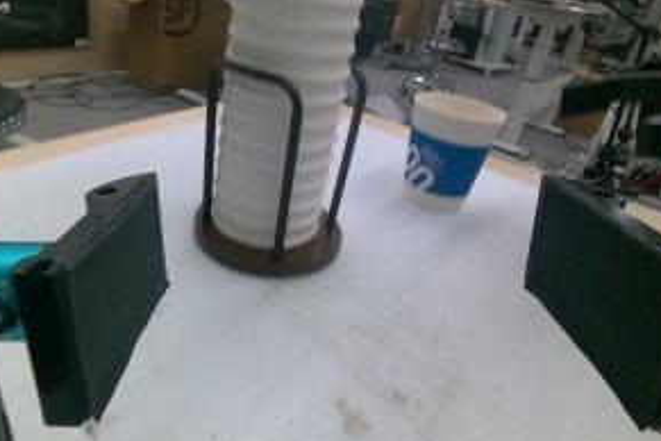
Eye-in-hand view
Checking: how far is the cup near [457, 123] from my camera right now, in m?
0.40

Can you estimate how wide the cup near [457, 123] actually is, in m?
0.06

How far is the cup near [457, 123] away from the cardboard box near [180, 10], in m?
2.34

